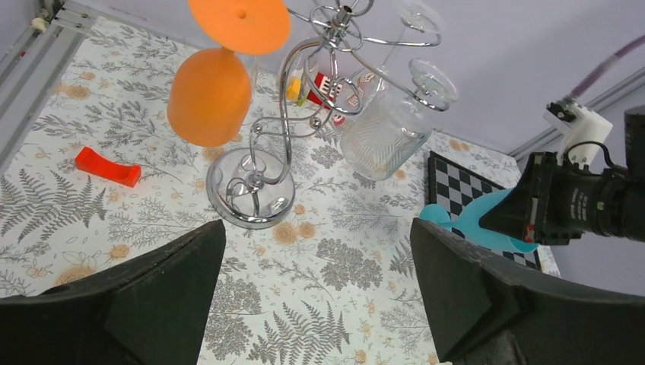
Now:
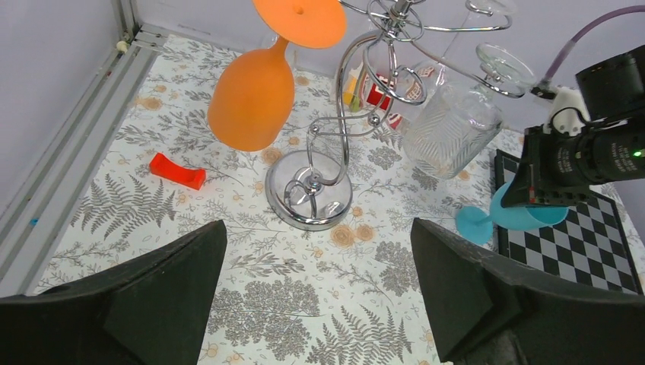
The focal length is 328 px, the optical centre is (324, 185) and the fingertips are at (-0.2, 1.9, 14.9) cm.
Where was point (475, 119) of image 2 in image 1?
[406, 127]
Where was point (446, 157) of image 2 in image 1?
[380, 160]
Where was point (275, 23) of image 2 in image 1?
[213, 28]
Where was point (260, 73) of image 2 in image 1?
[215, 71]
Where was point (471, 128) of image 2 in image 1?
[402, 135]
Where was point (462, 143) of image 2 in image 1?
[394, 149]
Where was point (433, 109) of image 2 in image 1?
[370, 115]
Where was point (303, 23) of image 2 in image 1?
[245, 28]
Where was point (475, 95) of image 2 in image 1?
[407, 105]
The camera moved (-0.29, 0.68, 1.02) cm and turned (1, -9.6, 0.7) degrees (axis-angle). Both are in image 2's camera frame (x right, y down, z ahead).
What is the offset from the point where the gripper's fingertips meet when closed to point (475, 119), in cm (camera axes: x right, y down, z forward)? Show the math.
In image 1: (406, 127)
Lens distortion: small
Without the rotation = (406, 127) rotated by (-1, 9.6, -0.7) degrees = (466, 128)
Shift in x = 466 - 475 = -9 px, too small to triangulate
Depth by eye ≈ 28.5 cm
Right of the camera ≈ 13.3 cm
Down from the camera ≈ -5.9 cm
From the fingertips = (right, down, depth) - fingertips = (13.3, -5.9, 28.5) - (-0.2, 1.9, 14.9) = (13.5, -7.8, 13.6) cm
Would the fingertips close on that exact spot? no
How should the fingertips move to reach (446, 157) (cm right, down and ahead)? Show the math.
In image 1: (380, 160)
Lens distortion: small
Without the rotation = (380, 160) rotated by (-1, 9.6, -0.7) degrees = (438, 164)
Shift in x = 438 - 446 = -8 px, too small to triangulate
Depth by eye ≈ 31.8 cm
Right of the camera = (x - centre x) · depth / focal length = (446 - 324) · 31.8 / 328 = 11.8 cm
Down from the camera = (y - centre y) · depth / focal length = (157 - 185) · 31.8 / 328 = -2.7 cm
From the fingertips = (right, down, depth) - fingertips = (11.8, -2.7, 31.8) - (-0.2, 1.9, 14.9) = (12.0, -4.6, 16.9) cm
Would the fingertips close on that exact spot? no
